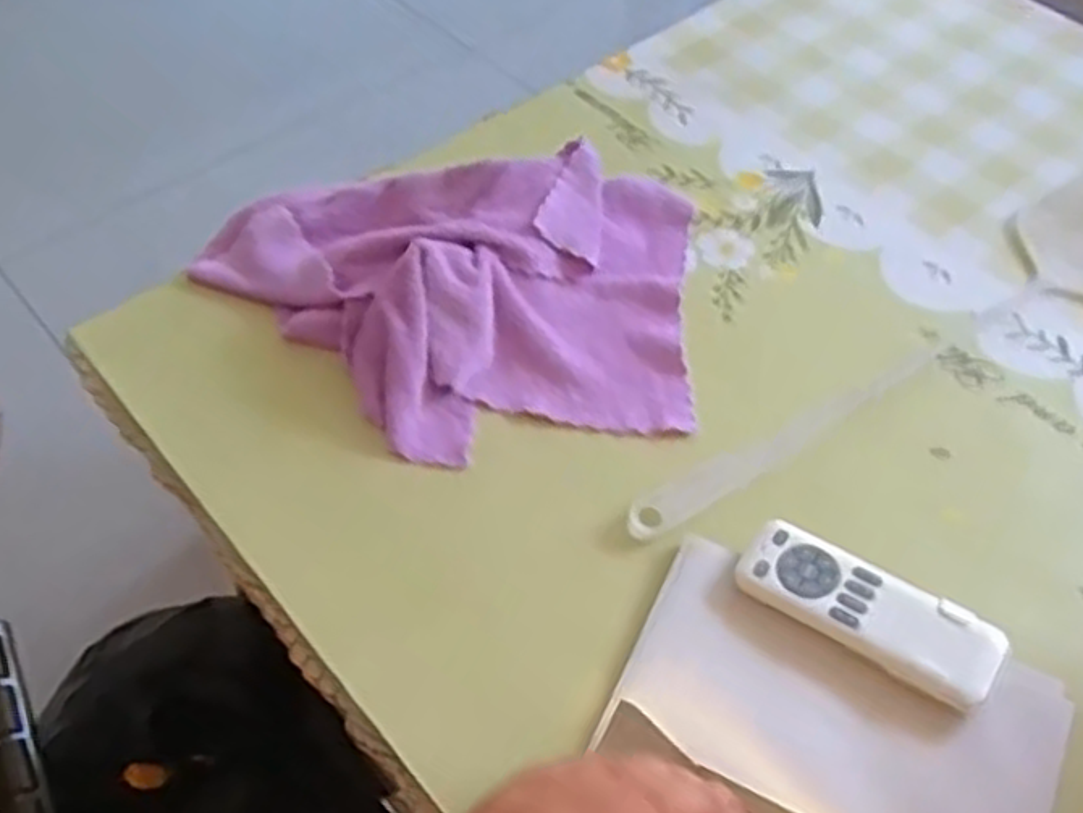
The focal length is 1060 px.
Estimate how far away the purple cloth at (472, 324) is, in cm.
63.3
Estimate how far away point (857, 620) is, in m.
0.51
